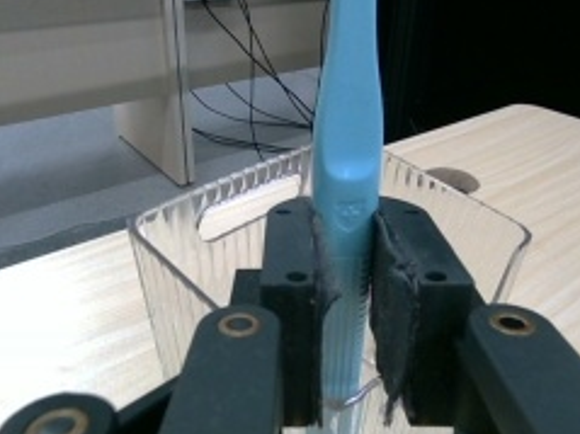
Between the spot at pixel (297, 161) and the spot at pixel (299, 15), the object deeper in the scene is the spot at pixel (299, 15).
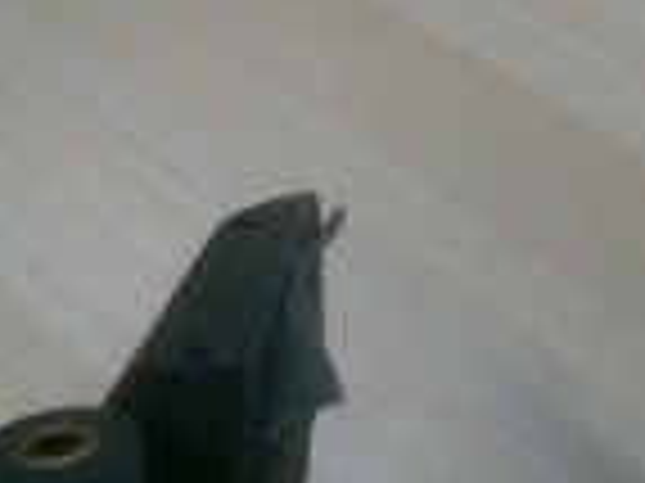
Between the spot at pixel (317, 47) and the spot at pixel (593, 264), the object deeper in the scene is the spot at pixel (317, 47).
